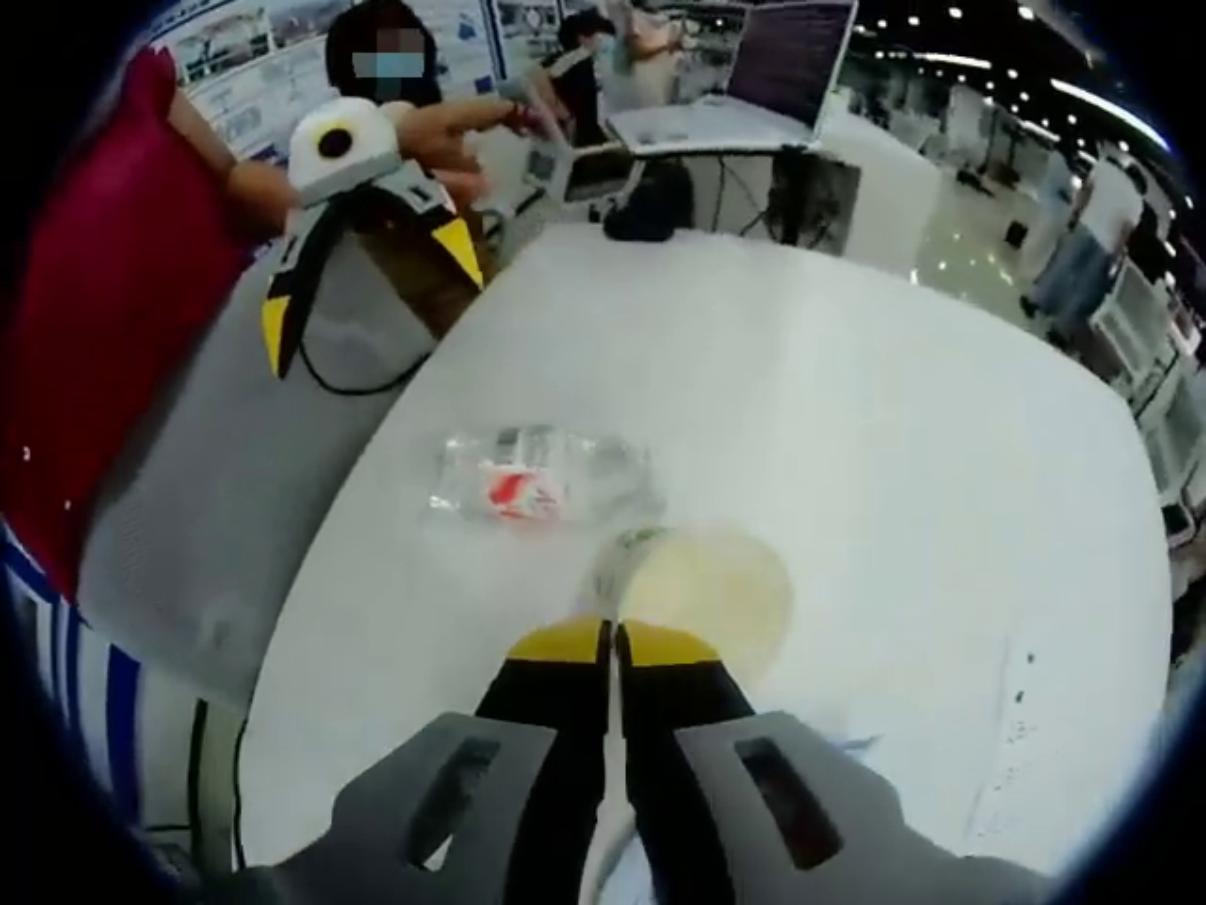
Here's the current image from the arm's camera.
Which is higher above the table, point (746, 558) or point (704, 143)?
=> It's point (704, 143).
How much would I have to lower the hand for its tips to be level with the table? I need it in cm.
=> The drop is 10.6 cm.
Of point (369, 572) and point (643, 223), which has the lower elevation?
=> Point (369, 572) is lower.
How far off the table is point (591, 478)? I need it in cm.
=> It's 3.9 cm up.
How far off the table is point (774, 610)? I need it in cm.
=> It's 9.4 cm up.
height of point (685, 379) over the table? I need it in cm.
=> It's 0.0 cm up.
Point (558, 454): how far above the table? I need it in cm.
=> Its height is 5.3 cm.
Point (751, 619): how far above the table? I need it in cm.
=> It's 9.5 cm up.
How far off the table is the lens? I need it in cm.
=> It's 24.3 cm up.
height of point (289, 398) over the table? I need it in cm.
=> It's 6.5 cm up.
